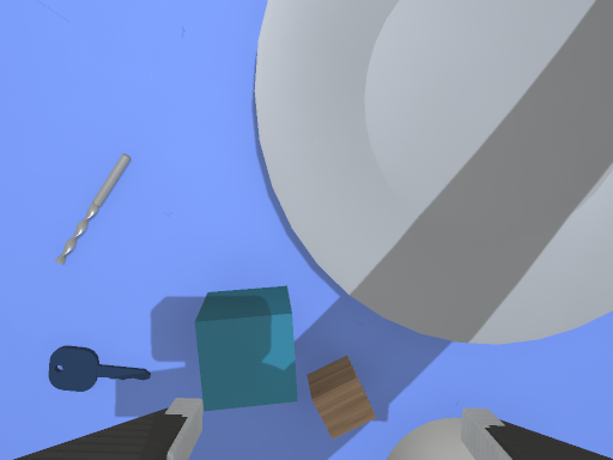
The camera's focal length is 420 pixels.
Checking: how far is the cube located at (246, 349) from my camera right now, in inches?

7.4

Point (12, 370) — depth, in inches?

8.7

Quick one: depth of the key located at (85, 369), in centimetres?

22.3

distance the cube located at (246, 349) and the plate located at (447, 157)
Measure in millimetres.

140

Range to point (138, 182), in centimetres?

21.3

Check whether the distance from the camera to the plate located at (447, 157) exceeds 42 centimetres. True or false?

false

